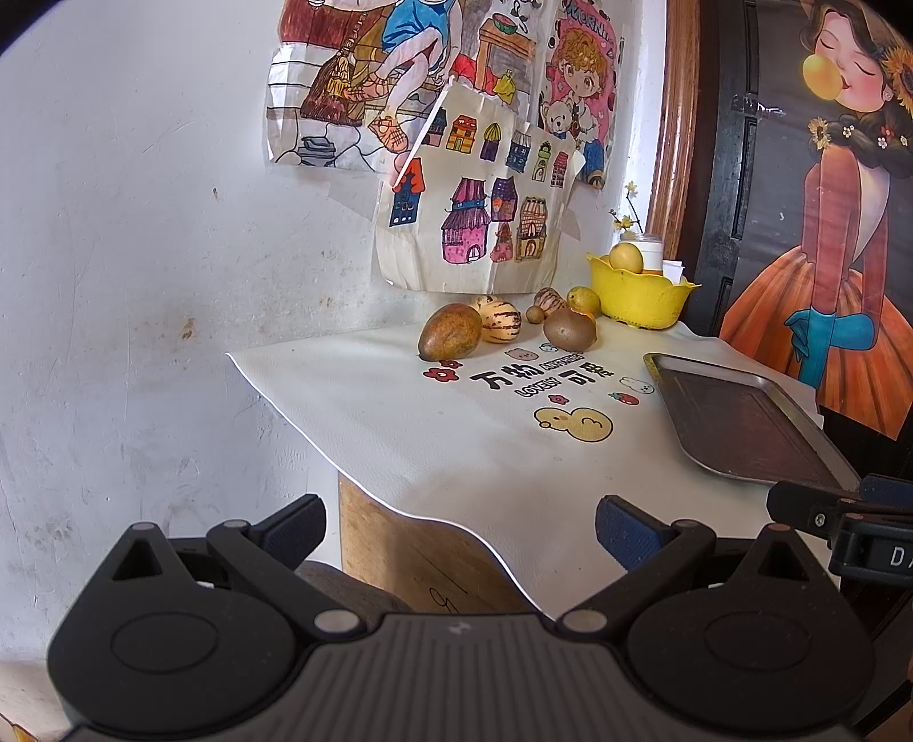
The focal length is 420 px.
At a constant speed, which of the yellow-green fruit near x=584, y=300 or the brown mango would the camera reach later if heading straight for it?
the yellow-green fruit
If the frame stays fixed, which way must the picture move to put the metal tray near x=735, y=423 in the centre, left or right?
left
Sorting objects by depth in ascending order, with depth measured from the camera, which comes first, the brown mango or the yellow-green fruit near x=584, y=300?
the brown mango
